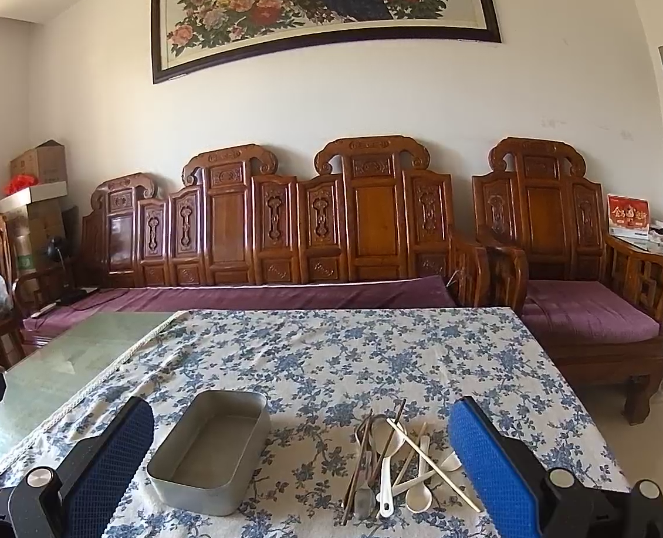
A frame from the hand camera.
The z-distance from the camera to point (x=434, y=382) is 0.62 m.
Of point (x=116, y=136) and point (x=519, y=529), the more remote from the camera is point (x=116, y=136).
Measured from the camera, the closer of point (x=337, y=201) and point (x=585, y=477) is point (x=585, y=477).
